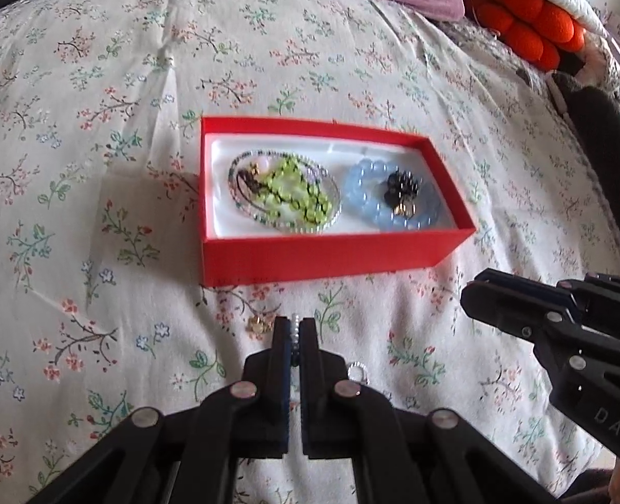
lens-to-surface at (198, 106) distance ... 247 millimetres
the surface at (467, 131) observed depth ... 352 millimetres
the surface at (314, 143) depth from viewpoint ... 213 millimetres
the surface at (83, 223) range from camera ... 172 millimetres
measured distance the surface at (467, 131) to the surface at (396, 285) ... 259 millimetres
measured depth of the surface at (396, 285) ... 227 millimetres
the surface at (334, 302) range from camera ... 210 millimetres
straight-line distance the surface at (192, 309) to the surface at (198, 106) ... 180 millimetres
